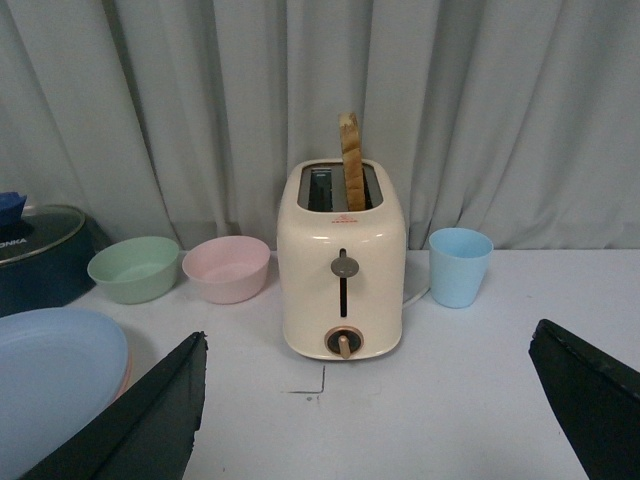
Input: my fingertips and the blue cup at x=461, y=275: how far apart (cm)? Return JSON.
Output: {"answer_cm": 40.7}
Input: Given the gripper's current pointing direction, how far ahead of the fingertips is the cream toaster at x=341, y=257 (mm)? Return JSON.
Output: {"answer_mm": 227}
